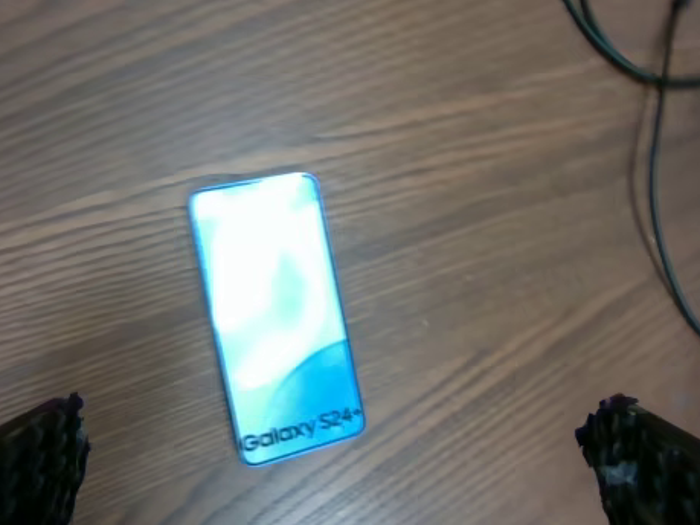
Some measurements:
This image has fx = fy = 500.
Left or right of the claw is the phone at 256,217?
left
Looking at this photo, what's the depth of the phone (cm)? No need to be exact.
29 centimetres
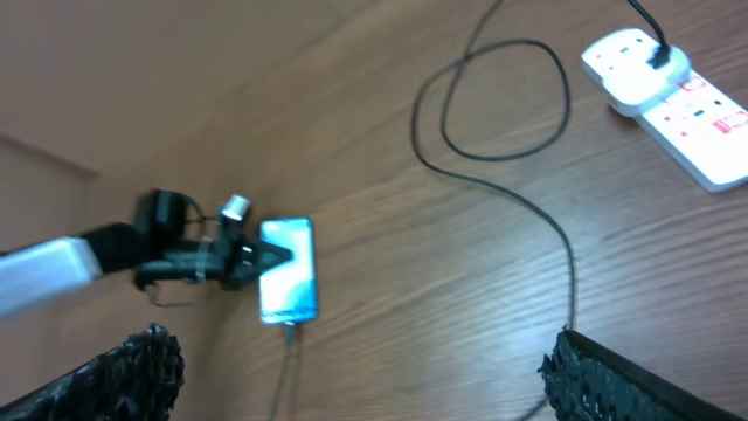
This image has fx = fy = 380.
Left or right of the claw is the white adapter at 637,83?
right
Looking at this photo, what's the depth of the white adapter at 637,83 (cm)? No need to be exact.
38 centimetres
